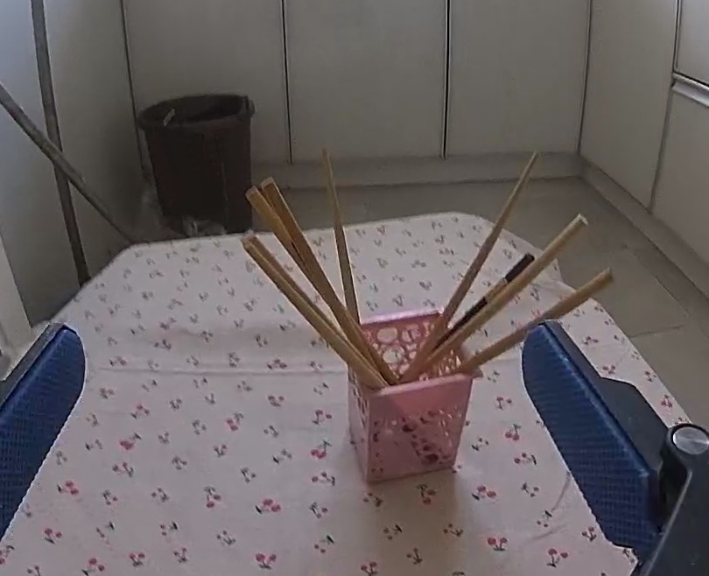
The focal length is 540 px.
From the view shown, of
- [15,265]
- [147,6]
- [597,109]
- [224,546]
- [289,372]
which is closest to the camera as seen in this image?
[224,546]

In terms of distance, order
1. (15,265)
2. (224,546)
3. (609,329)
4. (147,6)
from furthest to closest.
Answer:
(147,6)
(15,265)
(609,329)
(224,546)

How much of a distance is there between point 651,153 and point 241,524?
1.125 m

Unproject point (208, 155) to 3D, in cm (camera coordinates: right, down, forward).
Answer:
(-29.5, -26.4, 104.2)

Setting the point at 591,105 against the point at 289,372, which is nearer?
the point at 289,372

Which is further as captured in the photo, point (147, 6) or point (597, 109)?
point (597, 109)

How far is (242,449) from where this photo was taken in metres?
0.406

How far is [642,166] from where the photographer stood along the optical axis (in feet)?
3.634

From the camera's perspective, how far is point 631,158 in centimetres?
115.4

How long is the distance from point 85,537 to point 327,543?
0.168 meters

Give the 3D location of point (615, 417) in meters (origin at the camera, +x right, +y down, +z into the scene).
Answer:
(0.045, 0.024, 0.084)

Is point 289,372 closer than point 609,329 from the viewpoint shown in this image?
Yes

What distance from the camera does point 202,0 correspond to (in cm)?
110.3

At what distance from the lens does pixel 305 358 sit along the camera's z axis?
0.497m

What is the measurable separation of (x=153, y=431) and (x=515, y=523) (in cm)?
28.7

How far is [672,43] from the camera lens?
89.4 cm

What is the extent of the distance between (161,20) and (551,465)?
4.027 feet

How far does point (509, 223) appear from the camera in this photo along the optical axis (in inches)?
49.87

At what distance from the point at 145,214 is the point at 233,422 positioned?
80.0cm

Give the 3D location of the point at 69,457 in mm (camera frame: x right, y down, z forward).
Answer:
(-222, 147, 379)

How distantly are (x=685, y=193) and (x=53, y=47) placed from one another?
126.4cm

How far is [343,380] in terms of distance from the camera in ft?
1.560

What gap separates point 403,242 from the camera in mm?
663
